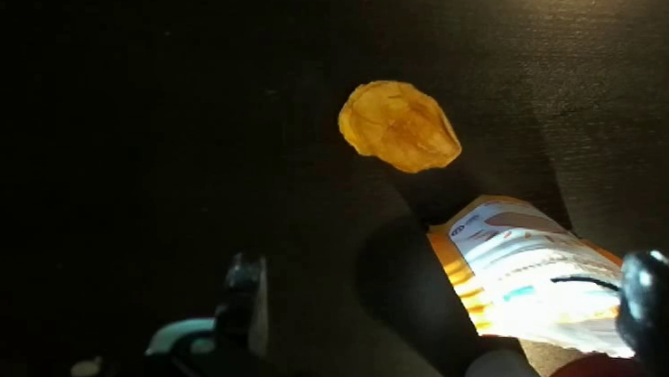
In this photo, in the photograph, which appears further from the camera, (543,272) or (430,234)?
(430,234)

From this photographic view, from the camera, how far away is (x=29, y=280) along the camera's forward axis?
514mm

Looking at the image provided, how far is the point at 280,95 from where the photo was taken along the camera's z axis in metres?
0.483

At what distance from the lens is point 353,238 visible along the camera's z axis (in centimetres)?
52.2

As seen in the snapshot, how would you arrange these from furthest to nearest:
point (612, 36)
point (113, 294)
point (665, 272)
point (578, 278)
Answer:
point (113, 294) > point (612, 36) > point (578, 278) > point (665, 272)

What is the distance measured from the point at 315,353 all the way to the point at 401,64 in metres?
0.247

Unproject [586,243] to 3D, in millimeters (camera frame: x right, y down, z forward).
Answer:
(164, 36, 435)

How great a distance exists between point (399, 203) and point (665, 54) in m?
0.223

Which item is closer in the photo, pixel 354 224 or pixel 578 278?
pixel 578 278

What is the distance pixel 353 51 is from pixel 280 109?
0.067m

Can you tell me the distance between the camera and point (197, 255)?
0.517 m

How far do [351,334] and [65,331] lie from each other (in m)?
0.233

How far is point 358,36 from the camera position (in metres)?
0.474

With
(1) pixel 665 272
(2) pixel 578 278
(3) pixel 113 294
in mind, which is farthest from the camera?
(3) pixel 113 294

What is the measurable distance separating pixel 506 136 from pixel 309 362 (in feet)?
0.804

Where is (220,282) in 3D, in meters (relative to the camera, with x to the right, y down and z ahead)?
(-0.091, 0.075, 0.527)

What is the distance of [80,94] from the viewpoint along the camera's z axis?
47.2 centimetres

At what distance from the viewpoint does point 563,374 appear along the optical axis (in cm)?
57.3

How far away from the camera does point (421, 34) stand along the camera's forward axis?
47.7 centimetres

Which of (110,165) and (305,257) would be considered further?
(305,257)

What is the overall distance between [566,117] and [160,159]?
306 mm

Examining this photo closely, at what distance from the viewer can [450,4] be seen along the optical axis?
47.2cm

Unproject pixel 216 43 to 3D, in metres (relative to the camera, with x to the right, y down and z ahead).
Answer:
(-0.084, -0.102, 0.468)
